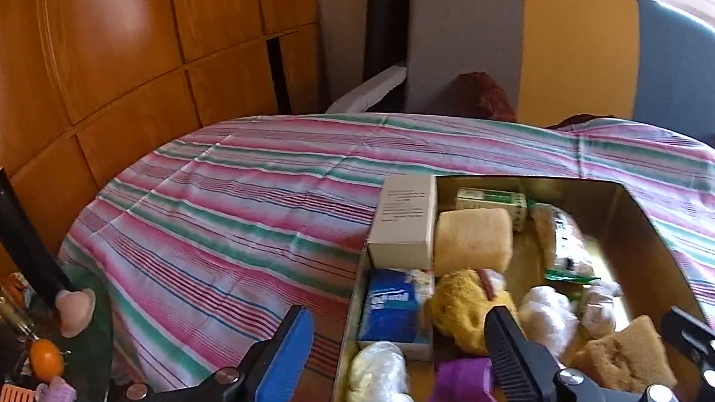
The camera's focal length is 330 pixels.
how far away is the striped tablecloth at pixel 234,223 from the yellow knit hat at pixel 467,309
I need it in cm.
It's about 31.6 cm.
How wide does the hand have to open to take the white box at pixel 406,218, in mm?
My estimate is 53 mm.
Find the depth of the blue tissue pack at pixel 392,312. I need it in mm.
The camera is 236 mm from the blue tissue pack at pixel 392,312.
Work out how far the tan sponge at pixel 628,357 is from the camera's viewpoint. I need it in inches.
I'd say 6.7 in.
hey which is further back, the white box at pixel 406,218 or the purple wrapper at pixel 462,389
The white box, I'd say.
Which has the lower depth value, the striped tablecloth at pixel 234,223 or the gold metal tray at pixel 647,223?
The gold metal tray.
